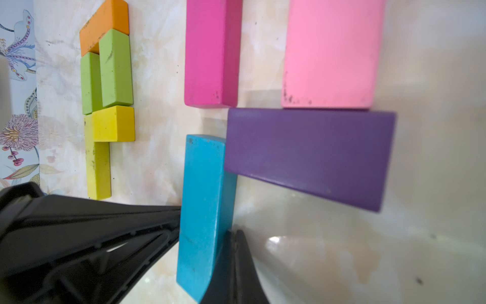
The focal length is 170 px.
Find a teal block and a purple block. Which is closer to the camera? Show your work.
Teal block: at (210, 185), depth ≈ 8.7 cm
Purple block: at (318, 152), depth ≈ 6.1 cm
Depths: 6.1 < 8.7
Closer: purple block
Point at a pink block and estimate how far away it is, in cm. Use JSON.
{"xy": [335, 29], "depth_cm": 5.6}
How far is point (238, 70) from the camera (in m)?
0.093
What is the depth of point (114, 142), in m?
0.187
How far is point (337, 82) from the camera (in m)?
0.057
